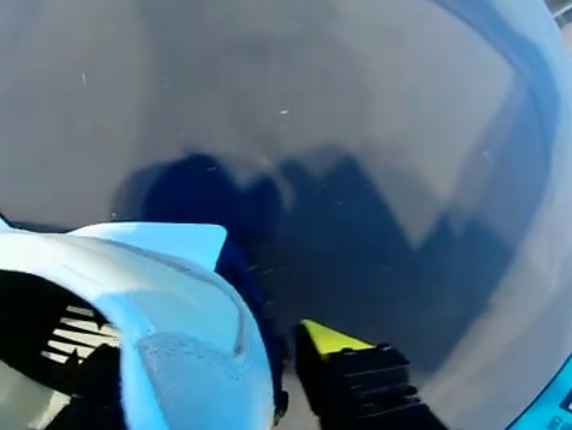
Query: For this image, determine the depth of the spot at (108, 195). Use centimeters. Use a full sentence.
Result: The distance from the camera to the spot at (108, 195) is 13.3 cm.
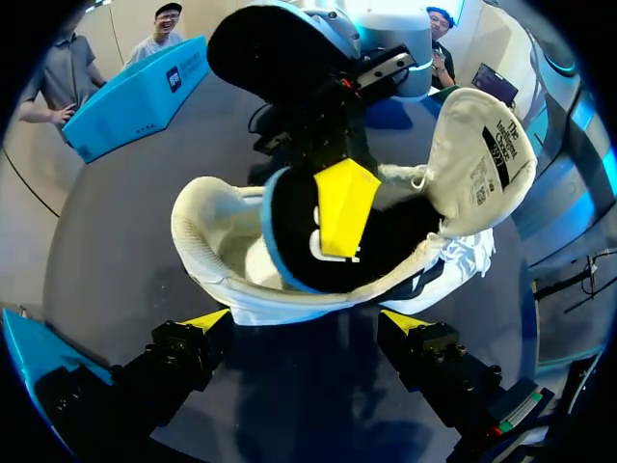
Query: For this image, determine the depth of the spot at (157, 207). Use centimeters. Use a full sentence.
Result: The distance from the camera to the spot at (157, 207) is 20.7 cm.
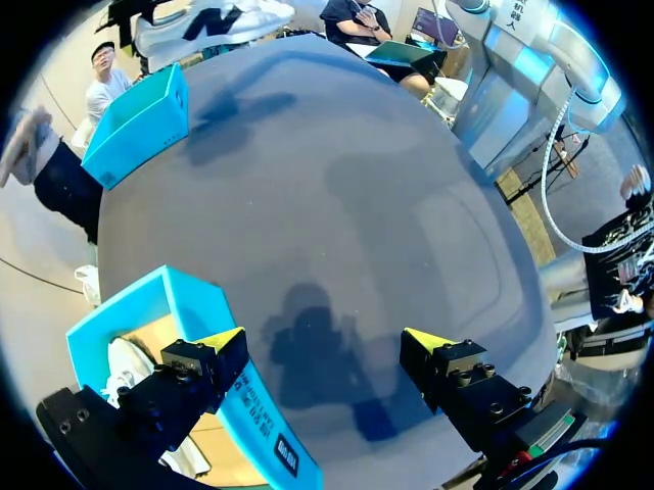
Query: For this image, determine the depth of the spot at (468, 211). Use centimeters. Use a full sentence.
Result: The distance from the camera to the spot at (468, 211) is 37.7 cm.
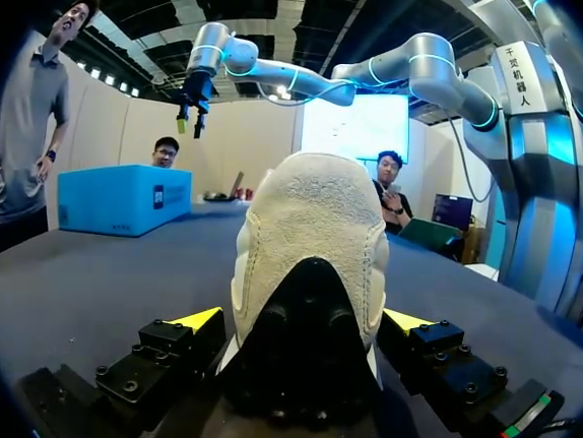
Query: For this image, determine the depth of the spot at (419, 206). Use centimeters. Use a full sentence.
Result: The distance from the camera to the spot at (419, 206) is 234.1 cm.
